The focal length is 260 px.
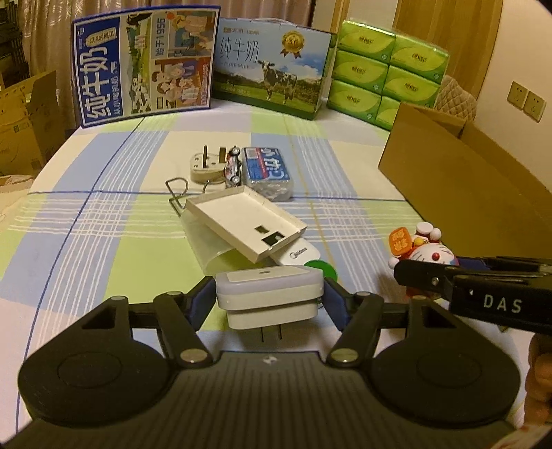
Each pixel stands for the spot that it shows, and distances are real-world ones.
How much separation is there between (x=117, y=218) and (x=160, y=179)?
0.08 metres

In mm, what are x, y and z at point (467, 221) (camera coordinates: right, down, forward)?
(246, 4, 250)

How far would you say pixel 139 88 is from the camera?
40.1 centimetres

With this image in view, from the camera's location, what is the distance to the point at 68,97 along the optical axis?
112.9 cm

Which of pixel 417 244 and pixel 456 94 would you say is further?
pixel 456 94

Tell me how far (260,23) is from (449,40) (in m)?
0.66

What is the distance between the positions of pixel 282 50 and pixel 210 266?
1.479ft

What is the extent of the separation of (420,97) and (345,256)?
0.47m

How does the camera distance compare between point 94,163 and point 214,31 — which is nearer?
point 94,163

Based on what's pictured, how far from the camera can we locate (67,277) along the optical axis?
18.8 cm

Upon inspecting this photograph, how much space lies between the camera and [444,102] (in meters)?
0.65

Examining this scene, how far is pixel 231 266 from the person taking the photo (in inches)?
8.18

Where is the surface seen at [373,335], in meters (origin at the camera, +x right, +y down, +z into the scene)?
(0.032, 0.036, 0.069)

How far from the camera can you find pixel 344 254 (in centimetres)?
26.4

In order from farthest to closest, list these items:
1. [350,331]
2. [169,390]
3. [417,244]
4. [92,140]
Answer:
[92,140] > [417,244] > [350,331] > [169,390]

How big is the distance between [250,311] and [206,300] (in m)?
0.02

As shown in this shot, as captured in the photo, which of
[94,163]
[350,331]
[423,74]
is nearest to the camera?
[350,331]

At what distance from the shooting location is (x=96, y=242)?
8.86 inches

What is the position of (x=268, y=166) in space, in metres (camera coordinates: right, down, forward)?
(-0.002, -0.064, 0.312)

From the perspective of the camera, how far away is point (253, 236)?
0.22 metres

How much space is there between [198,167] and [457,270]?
11.49 inches

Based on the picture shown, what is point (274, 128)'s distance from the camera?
0.47 m

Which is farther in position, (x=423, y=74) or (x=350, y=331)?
(x=423, y=74)
